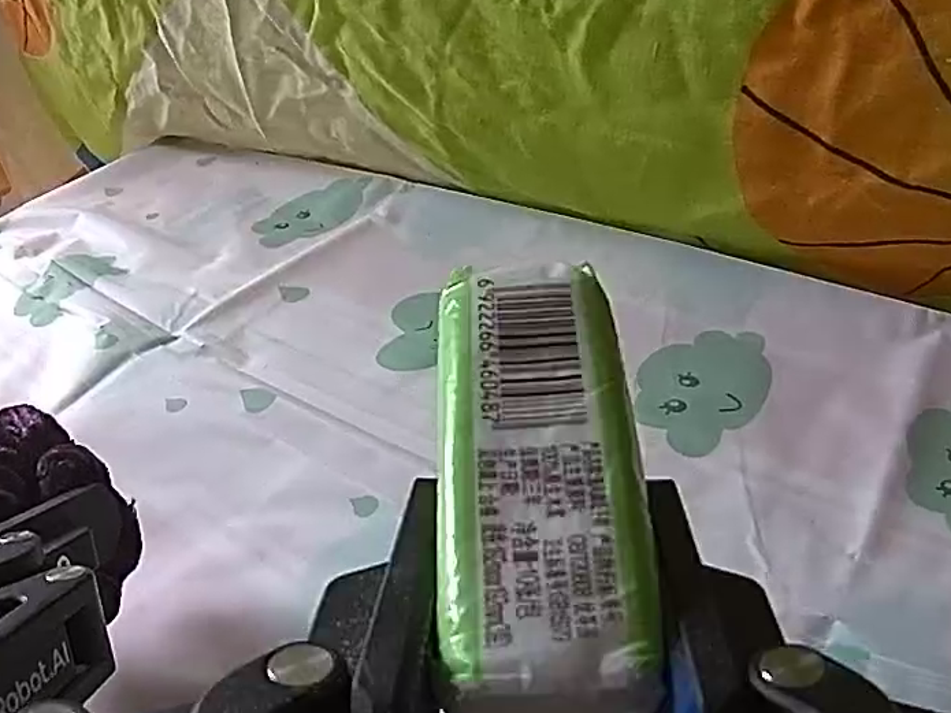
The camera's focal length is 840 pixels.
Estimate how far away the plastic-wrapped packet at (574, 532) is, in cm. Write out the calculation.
True size: about 2.4 cm
Opposite edges: (438, 538), (648, 529)
Apparent size = sqrt((648 - 438)^2 + (538 - 529)^2) = 210 px
Distance from the camera = focal length * true size / apparent size = 840 * 2.4 / 210 = 9.6 cm
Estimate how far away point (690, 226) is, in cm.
32.7
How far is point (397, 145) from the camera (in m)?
0.382
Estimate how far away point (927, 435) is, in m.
0.246
